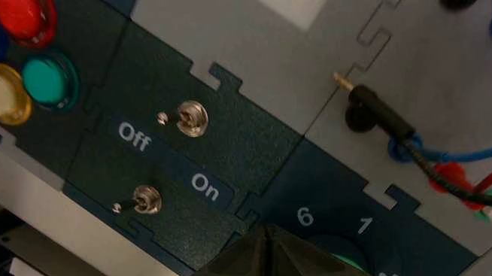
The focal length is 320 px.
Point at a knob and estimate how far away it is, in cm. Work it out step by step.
Pixel: (27, 16)
Opposite edges: (1, 24), (56, 24)
Apparent size = 56 - 1 = 55 px
Physical size ~ 2.6 cm
Depth = focal length * physical size / apparent size = 320 * 2.6 / 55 = 15.1 cm
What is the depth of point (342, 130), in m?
0.143
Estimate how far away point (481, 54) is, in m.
0.123
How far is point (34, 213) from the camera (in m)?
0.311
